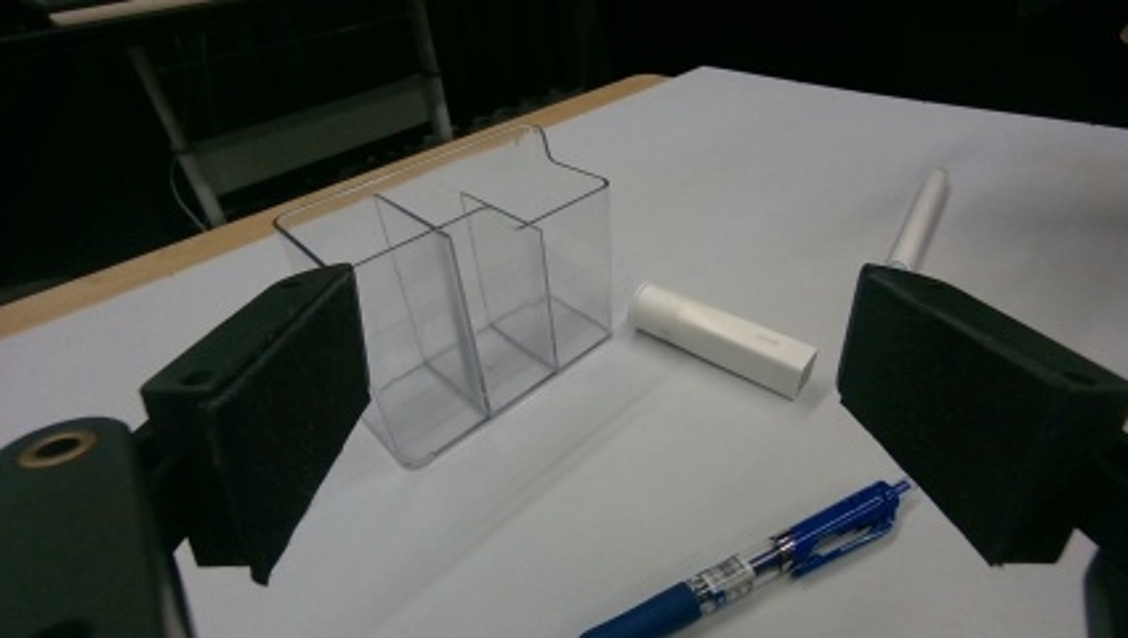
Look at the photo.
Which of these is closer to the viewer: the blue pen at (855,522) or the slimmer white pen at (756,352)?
blue pen
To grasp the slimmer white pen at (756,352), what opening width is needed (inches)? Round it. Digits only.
1
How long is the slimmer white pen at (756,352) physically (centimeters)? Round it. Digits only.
9
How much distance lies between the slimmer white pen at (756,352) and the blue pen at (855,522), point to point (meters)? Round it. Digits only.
0.08
